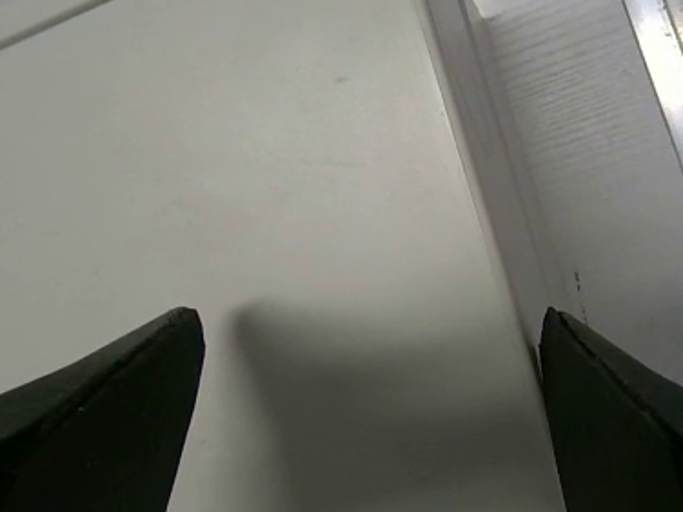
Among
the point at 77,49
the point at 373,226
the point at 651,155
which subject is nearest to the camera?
the point at 373,226

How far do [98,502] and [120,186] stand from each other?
8.3 centimetres

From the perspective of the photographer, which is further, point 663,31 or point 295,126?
point 663,31

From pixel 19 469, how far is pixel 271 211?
8.2cm

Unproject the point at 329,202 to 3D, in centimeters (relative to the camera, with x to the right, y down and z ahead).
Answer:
(-0.2, -1.1, 14.9)

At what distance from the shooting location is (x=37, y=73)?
6.76 inches

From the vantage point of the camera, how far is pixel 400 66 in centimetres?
14.2

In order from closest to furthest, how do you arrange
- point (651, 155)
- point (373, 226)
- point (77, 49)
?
1. point (373, 226)
2. point (77, 49)
3. point (651, 155)

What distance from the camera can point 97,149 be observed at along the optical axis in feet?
0.550

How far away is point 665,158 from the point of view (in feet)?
0.894

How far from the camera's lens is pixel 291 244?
0.501 feet

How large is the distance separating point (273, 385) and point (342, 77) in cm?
6.8

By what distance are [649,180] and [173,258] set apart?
0.199m

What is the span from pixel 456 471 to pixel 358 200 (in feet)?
0.196

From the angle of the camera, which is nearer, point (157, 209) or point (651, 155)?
point (157, 209)

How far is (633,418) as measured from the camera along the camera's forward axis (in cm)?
9.0

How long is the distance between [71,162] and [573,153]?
0.195 meters

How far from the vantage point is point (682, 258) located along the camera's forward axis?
27.4 centimetres

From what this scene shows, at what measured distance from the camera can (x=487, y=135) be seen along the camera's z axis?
0.179 meters

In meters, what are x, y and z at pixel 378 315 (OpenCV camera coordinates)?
(0.008, 0.012, 0.148)

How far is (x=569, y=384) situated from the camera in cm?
12.4

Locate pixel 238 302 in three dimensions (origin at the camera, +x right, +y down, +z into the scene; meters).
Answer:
(-0.022, 0.010, 0.158)

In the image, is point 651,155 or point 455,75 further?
point 651,155
